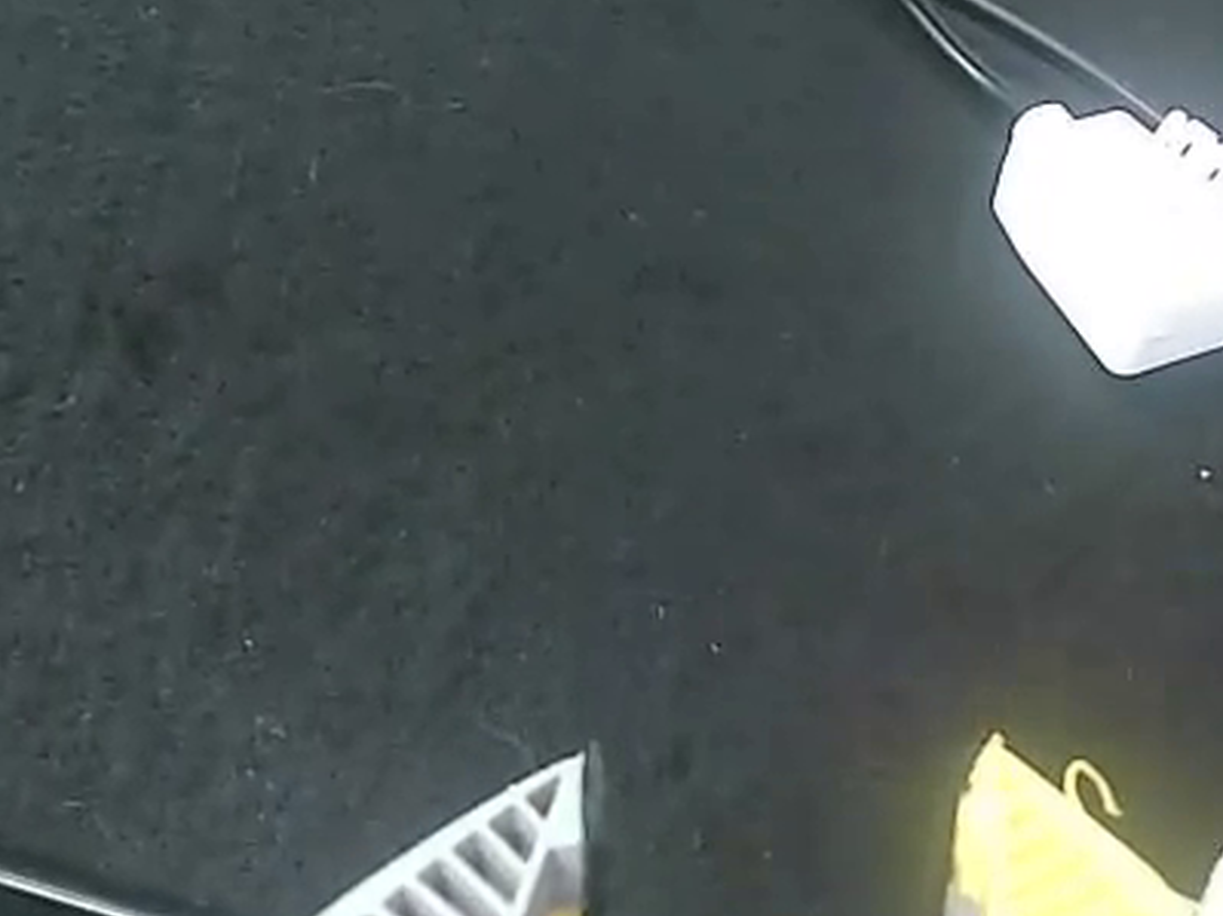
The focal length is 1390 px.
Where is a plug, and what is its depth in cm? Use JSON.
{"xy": [1157, 234], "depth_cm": 24.6}
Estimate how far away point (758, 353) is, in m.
0.25
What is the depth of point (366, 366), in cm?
23.4
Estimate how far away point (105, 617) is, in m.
0.20
